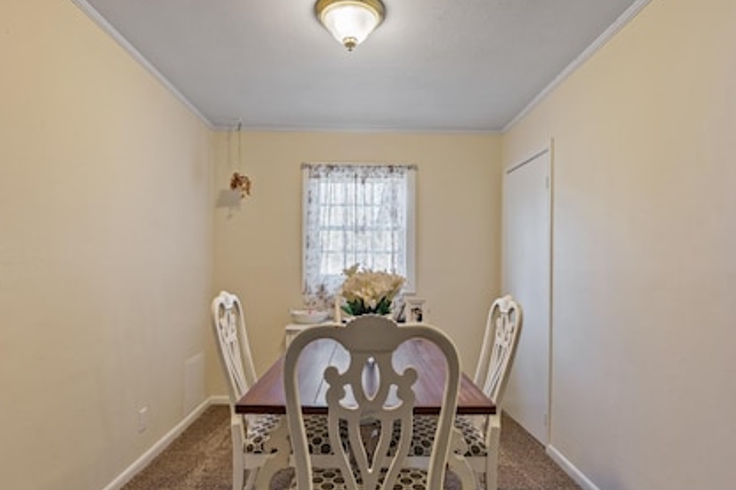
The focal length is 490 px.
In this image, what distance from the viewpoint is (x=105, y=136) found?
2378 millimetres

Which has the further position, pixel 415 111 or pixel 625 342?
pixel 415 111

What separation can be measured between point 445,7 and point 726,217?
140 cm

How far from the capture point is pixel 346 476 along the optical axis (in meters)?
1.21

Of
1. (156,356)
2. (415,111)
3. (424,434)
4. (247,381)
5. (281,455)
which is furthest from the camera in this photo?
(415,111)

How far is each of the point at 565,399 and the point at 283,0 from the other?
2504mm

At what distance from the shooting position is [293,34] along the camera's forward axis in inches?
97.2

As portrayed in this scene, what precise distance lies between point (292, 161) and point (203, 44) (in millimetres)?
1514

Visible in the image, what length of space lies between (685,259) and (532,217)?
1604 mm

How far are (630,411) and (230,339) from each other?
177 centimetres

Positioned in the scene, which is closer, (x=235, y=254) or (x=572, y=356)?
(x=572, y=356)

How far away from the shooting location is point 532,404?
3.25 meters

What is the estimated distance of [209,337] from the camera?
387cm

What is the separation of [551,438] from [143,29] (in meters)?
3.14

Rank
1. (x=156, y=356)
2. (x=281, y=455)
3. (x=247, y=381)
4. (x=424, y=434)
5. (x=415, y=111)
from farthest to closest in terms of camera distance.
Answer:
1. (x=415, y=111)
2. (x=156, y=356)
3. (x=247, y=381)
4. (x=424, y=434)
5. (x=281, y=455)

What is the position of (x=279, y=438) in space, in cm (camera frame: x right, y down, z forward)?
(-28, 62, 153)

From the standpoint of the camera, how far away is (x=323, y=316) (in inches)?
154

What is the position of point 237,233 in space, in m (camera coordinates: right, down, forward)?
(-1.07, -0.08, 4.04)

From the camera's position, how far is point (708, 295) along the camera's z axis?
1.66 meters

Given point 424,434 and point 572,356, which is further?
point 572,356

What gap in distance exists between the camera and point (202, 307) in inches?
148

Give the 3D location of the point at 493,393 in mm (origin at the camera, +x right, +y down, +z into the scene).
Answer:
(521, 625, 2011)

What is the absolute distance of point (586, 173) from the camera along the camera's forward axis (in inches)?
102
